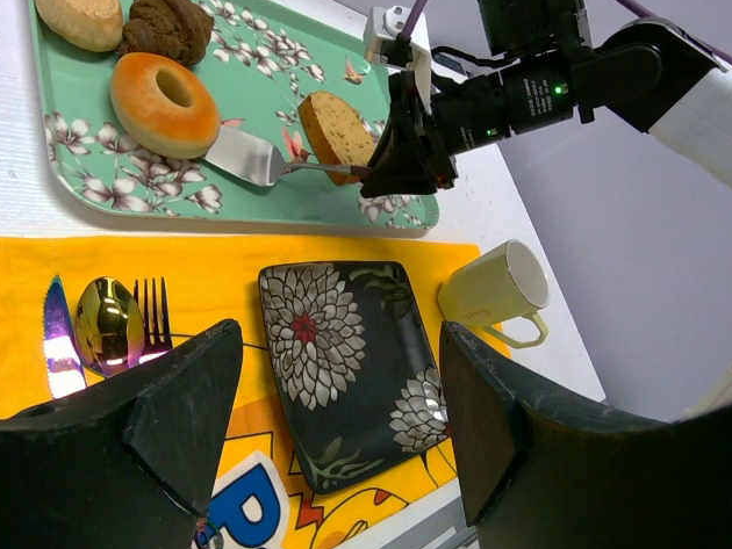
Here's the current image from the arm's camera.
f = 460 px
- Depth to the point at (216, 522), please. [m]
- approx. 0.309 m
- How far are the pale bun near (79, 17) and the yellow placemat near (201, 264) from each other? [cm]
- approx. 21.3 cm
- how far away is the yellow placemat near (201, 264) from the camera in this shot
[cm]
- approx. 37.1 cm
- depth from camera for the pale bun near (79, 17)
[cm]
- approx. 35.0 cm
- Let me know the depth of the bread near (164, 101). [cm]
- approx. 36.5 cm
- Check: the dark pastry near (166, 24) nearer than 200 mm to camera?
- no
